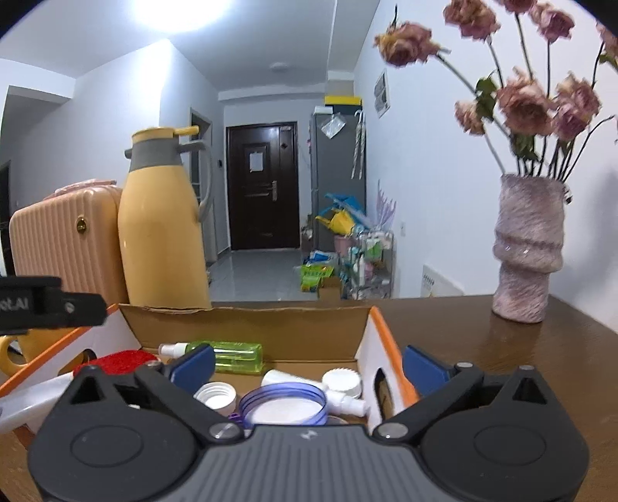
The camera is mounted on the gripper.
camera depth of the spot at pixel <465, 313>: 44 cm
distance from the spot at pixel <465, 313> to the spot at pixel <347, 137>: 271 cm
the spot at pixel <142, 276> vs the spot at pixel <368, 92> closest: The spot at pixel <142, 276>
depth to the spot at pixel <347, 137>: 269 cm
point-to-point distance the spot at pixel <142, 276>–the spot at pixel <418, 382>: 40 cm
the spot at pixel <124, 133> depth value: 215 cm
camera proximity the spot at pixel <210, 234> vs the spot at pixel <418, 382>: The spot at pixel <418, 382>
